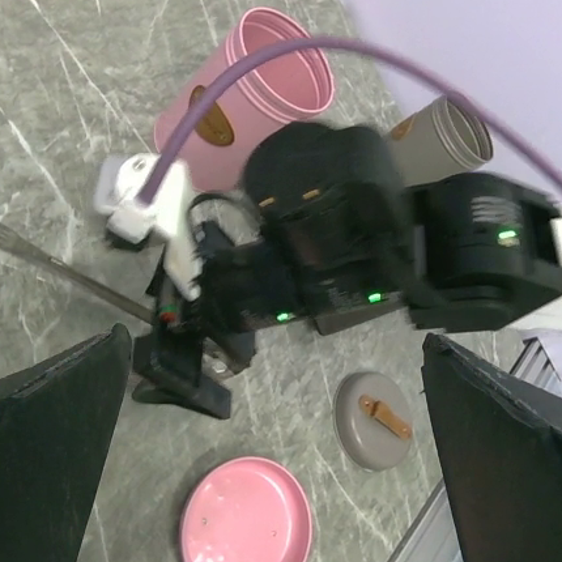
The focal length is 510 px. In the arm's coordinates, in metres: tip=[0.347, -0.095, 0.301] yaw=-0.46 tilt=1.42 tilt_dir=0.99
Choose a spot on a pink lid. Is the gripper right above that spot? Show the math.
Pink lid: at (246, 526)
Going straight down, the gripper lands at: (28, 459)
Gap right in the picture ~ 0.179 m
Gap up in the picture ~ -0.034 m
Picture right, in the arm's axes = (cos(yaw), sin(yaw)) = (cos(-0.46), sin(-0.46)) = (0.896, -0.444)
Picture up, in the arm's axes = (-sin(yaw), cos(yaw)) = (0.444, 0.896)
Move = gap right * picture right + gap up * picture up = 0.179 * (0.896, -0.444) + (-0.034) * (0.444, 0.896) = (0.145, -0.110) m
Goal = tip + move = (0.347, -0.095) + (0.145, -0.110) = (0.492, -0.205) m
Length of the move = sqrt(0.145**2 + (-0.110)**2) = 0.182 m
Lined up (within 0.02 m)? 0.182 >= 0.02, so no
